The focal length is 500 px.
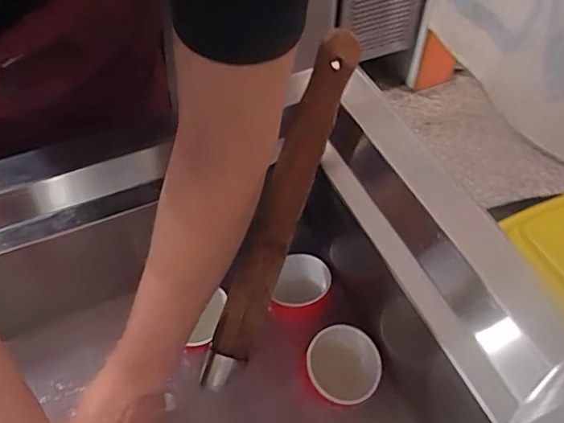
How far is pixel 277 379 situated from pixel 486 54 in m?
0.90

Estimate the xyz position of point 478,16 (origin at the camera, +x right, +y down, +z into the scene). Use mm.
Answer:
(417, -415, 1069)

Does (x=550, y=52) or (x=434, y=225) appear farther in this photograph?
(x=550, y=52)

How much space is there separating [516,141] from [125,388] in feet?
4.56

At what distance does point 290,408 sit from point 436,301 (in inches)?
7.14

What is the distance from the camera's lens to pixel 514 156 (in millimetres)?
1462

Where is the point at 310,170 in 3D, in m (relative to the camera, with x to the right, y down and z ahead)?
(0.025, -0.037, 0.454)

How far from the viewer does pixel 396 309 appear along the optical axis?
0.44 m

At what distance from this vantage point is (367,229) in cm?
40.9

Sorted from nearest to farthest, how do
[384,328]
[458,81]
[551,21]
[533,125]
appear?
[384,328], [551,21], [533,125], [458,81]

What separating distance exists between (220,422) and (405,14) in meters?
1.38

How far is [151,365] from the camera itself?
15.10 inches

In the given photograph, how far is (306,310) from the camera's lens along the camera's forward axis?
50.6 cm

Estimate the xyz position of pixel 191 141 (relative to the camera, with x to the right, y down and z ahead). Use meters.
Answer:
(-0.062, -0.048, 0.343)

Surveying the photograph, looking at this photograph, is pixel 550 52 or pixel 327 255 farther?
pixel 550 52

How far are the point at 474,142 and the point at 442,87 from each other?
0.821 feet

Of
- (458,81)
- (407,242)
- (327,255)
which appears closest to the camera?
(407,242)

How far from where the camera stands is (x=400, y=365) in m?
0.45

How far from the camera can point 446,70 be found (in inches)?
64.81

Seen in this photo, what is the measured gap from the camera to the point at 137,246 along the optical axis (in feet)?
1.75

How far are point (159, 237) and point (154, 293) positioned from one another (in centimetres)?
4.2

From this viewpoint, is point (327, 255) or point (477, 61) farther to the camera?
point (477, 61)

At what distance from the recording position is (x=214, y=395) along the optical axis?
46.6cm
